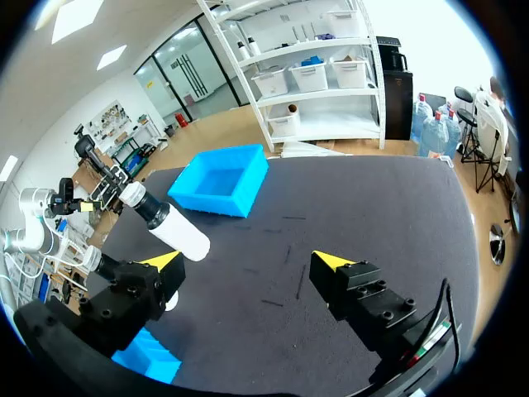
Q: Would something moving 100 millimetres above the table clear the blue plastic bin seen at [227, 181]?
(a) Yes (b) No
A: a
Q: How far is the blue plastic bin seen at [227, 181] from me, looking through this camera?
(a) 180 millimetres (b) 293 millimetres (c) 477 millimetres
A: c
